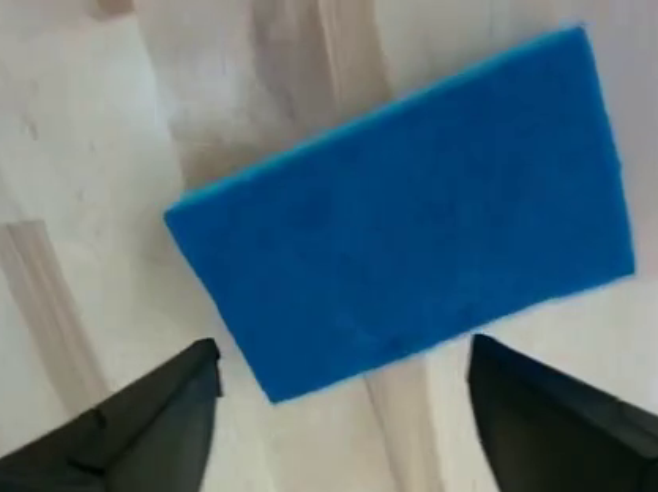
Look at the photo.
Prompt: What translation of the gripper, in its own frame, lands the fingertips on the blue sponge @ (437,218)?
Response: Right: 0.8 inches, then up: 1.1 inches, then forward: 0.9 inches.

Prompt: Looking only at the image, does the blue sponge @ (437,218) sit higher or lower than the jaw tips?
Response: Higher.

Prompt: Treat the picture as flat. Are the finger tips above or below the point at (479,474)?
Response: Above.

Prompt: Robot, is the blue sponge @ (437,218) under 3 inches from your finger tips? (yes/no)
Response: Yes.

